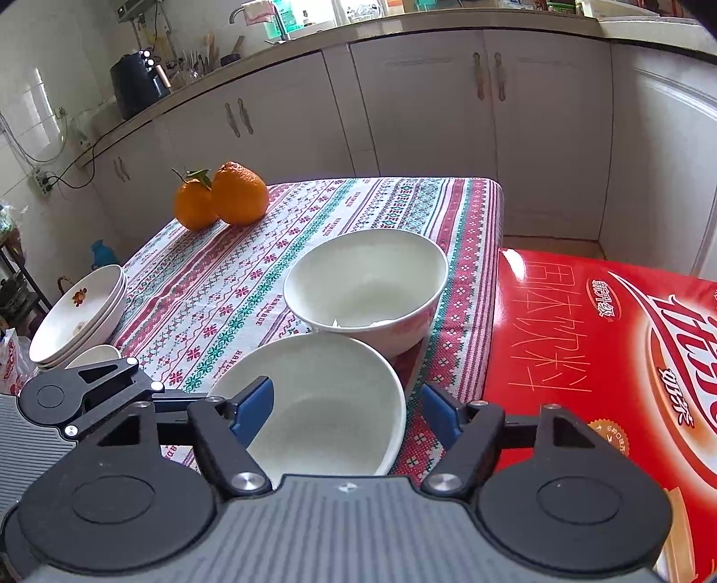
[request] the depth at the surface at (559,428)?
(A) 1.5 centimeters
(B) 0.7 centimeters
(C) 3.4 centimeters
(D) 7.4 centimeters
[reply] (D) 7.4 centimeters
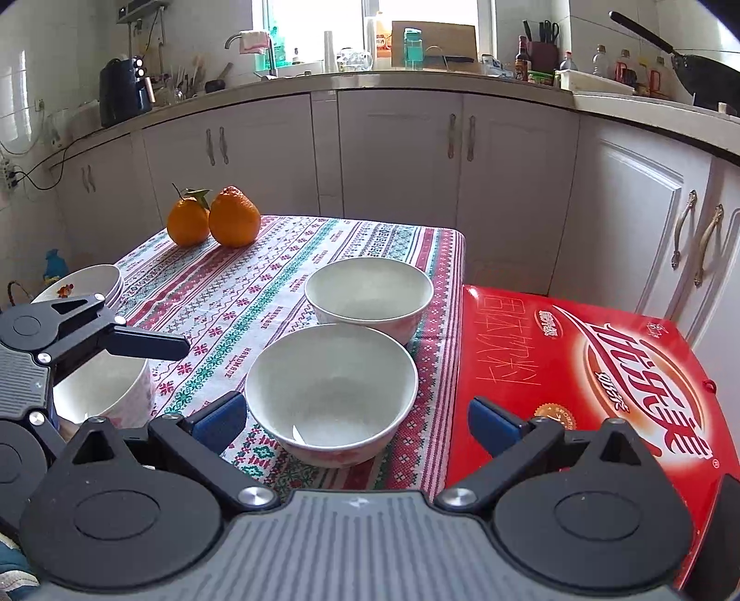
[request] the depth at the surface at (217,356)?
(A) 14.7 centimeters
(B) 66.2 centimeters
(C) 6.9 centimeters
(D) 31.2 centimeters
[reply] (D) 31.2 centimeters
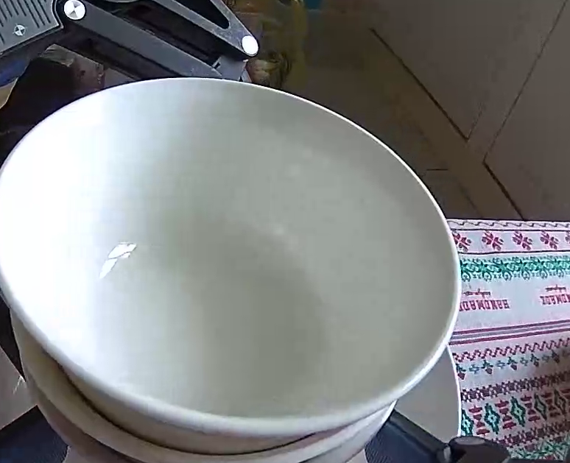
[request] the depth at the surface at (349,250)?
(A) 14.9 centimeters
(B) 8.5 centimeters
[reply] (A) 14.9 centimeters
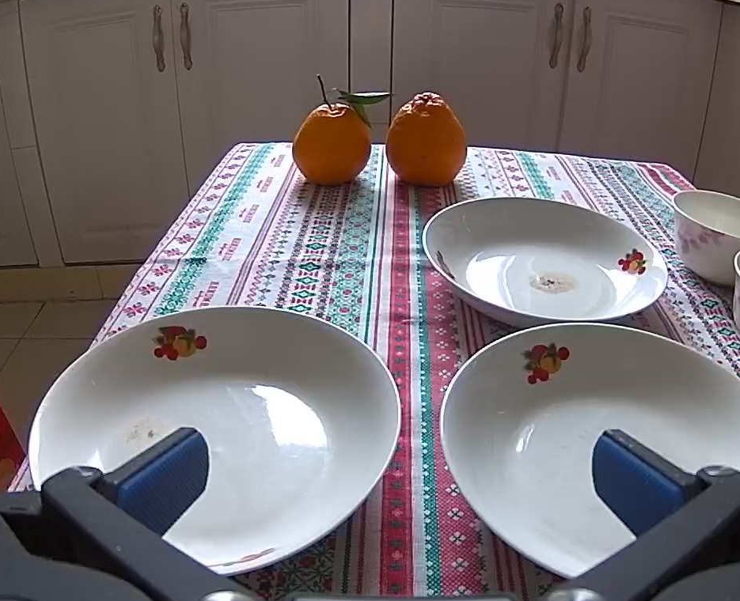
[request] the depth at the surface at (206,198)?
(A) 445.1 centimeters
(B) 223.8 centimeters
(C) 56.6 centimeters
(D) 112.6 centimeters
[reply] (C) 56.6 centimeters
